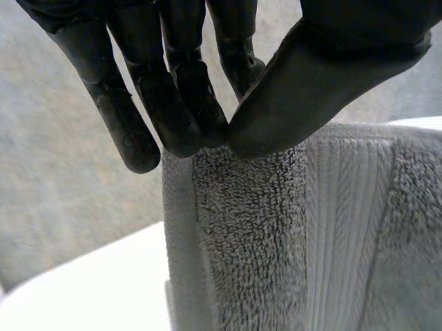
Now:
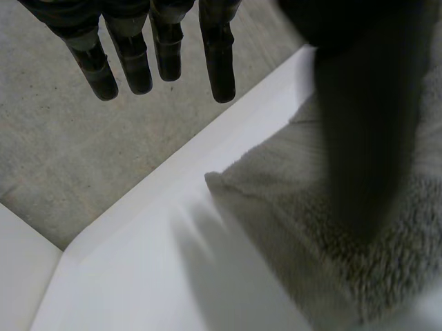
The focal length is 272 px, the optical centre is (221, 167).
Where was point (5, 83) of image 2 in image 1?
[28, 141]
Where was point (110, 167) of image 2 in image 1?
[81, 228]
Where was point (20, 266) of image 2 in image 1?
out of view
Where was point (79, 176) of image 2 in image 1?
[52, 229]
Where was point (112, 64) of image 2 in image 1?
[116, 150]
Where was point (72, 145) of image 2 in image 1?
[58, 201]
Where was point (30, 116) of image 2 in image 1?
[35, 171]
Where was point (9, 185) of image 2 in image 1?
out of view
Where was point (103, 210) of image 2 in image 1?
[59, 263]
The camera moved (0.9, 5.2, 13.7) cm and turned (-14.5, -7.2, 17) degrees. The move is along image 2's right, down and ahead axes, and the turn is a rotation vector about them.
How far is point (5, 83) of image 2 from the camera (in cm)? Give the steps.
Same point in image 1: (28, 141)
Lens distortion: small
With the camera's turn undone = (28, 141) rotated by (14.5, 7.2, -17) degrees = (61, 126)
Shift in x = 61 - 5 = 56 px
Pixels from centre = 61 - 221 = -160 px
Depth = (focal length * move right - pixels from centre * move ahead) / shift = (272 * 0.9 - (-160) * 13.7) / 56 = (244.8 - (-2192)) / 56 = 2436.8 / 56 = 43.5 cm
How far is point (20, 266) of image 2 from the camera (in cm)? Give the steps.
Same point in image 1: out of view, so can't triangulate
Depth: about 38.1 cm
